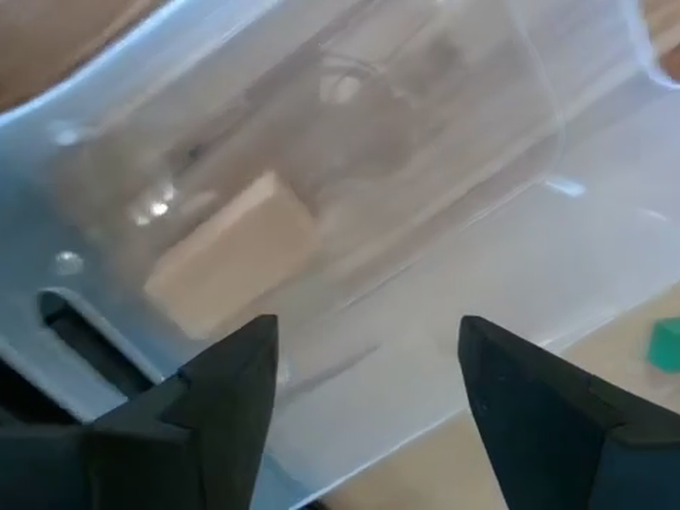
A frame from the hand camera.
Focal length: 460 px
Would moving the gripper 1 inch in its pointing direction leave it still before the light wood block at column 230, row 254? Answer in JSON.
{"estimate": true}
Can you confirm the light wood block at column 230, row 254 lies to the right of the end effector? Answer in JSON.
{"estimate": false}
